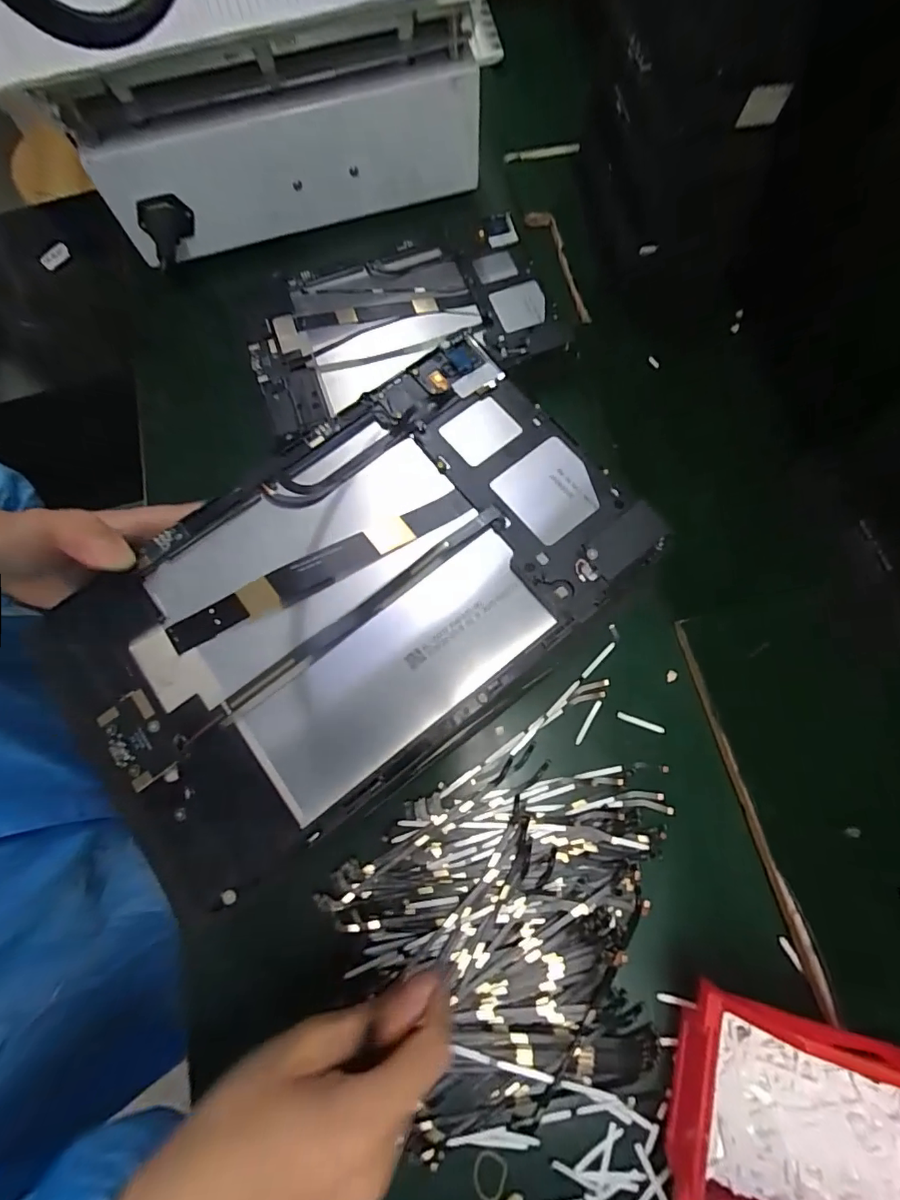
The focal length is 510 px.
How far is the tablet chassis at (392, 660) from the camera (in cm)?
22.0
